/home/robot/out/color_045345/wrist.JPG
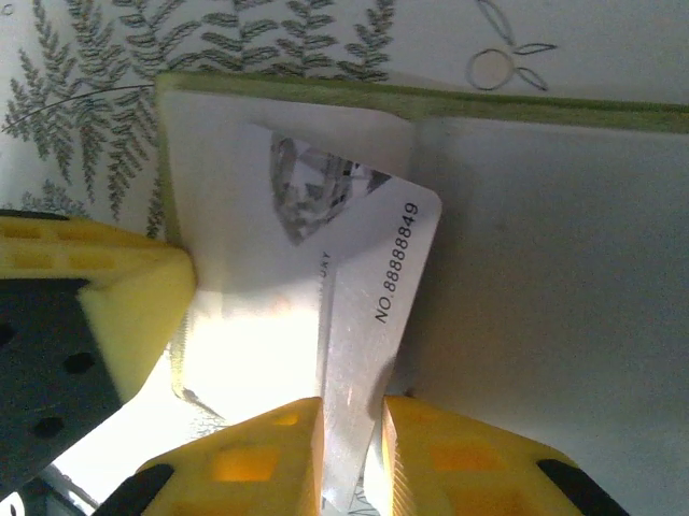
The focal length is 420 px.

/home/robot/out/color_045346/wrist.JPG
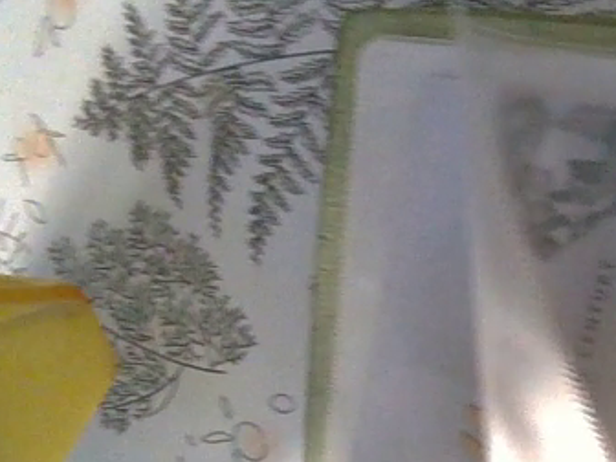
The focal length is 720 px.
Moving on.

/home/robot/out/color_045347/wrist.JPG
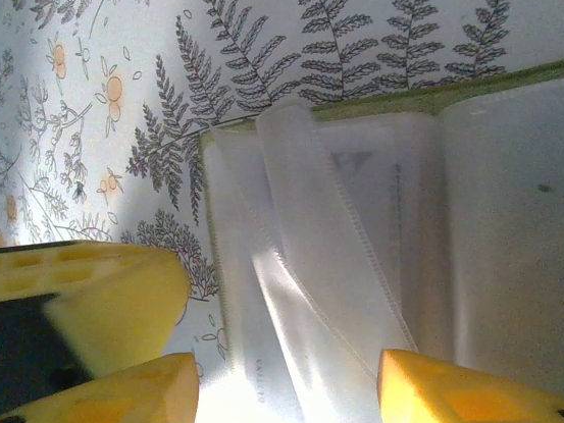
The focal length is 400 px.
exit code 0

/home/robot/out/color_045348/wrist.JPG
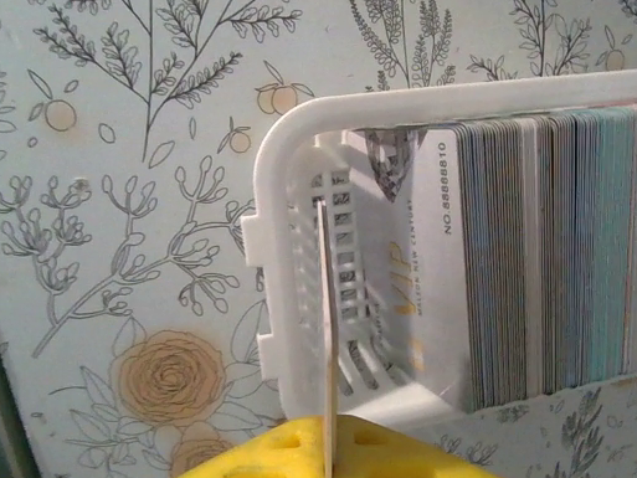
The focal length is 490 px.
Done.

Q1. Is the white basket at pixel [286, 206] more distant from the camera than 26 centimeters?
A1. nope

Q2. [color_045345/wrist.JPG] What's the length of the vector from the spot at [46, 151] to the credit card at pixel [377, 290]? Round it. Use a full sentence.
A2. The direct distance between the spot at [46, 151] and the credit card at pixel [377, 290] works out to 14 centimeters.

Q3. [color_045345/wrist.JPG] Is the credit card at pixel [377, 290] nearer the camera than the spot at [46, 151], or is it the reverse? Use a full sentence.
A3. Out of the credit card at pixel [377, 290] and the spot at [46, 151], closest to the camera is the credit card at pixel [377, 290].

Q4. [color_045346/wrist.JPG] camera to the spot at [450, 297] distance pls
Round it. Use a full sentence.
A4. The spot at [450, 297] appears at a camera distance of 11 centimeters.

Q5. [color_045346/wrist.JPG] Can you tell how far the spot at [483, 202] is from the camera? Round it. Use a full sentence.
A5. The spot at [483, 202] sits 11 centimeters from the camera.

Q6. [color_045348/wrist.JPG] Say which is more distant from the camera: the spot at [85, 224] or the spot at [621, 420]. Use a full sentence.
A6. As for the spot at [85, 224] and the spot at [621, 420], the farther away is the spot at [621, 420].

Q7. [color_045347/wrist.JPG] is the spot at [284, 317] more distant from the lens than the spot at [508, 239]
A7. yep

